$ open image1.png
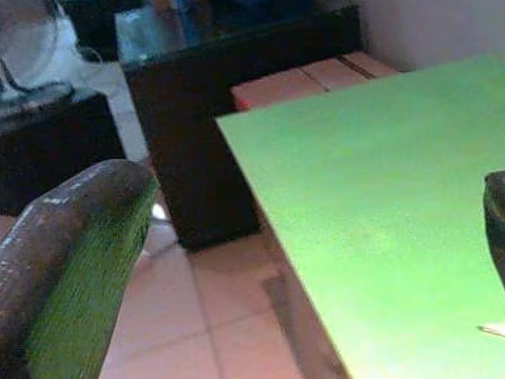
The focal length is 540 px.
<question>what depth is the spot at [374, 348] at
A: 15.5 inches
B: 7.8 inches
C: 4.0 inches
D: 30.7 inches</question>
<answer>A</answer>
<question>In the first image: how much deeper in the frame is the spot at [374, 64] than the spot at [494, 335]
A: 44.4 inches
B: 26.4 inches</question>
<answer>B</answer>
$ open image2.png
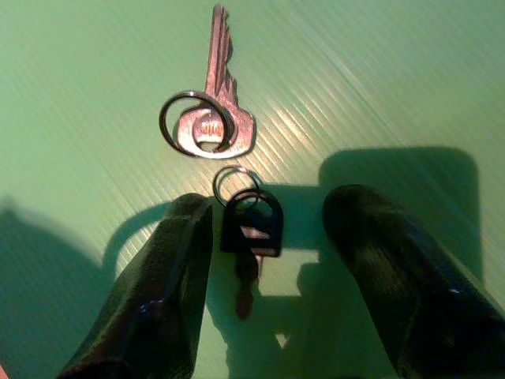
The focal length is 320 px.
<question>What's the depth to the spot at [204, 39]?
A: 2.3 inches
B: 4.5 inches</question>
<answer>B</answer>
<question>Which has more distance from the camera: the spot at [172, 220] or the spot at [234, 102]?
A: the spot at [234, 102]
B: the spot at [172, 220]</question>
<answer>A</answer>
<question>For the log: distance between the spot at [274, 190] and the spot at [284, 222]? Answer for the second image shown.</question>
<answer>0.5 inches</answer>
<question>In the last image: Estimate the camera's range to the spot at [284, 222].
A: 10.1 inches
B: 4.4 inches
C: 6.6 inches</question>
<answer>B</answer>
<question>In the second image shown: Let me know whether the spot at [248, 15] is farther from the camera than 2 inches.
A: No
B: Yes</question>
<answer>B</answer>
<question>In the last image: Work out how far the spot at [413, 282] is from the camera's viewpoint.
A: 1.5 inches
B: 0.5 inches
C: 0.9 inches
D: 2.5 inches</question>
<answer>D</answer>
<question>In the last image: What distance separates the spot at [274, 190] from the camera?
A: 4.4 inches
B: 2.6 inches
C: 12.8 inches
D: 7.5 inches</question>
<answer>A</answer>
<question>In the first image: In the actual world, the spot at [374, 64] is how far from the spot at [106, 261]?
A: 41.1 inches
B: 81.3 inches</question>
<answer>A</answer>
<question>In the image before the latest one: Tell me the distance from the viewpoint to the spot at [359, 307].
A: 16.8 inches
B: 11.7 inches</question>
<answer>A</answer>
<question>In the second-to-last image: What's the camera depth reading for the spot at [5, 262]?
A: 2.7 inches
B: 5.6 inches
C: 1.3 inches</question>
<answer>A</answer>
